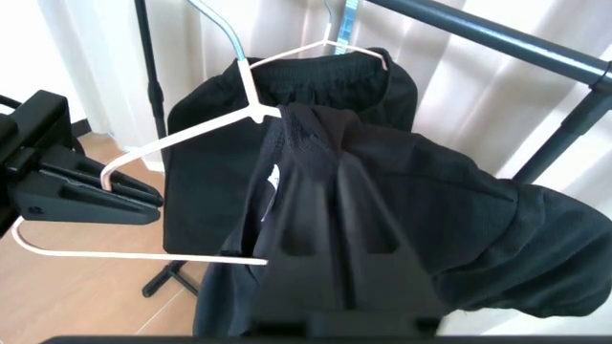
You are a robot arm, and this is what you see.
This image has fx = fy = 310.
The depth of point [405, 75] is 506 mm.
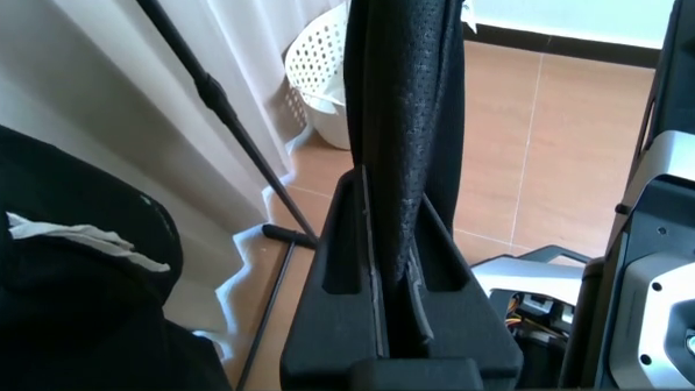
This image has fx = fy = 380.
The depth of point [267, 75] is 1049 mm.
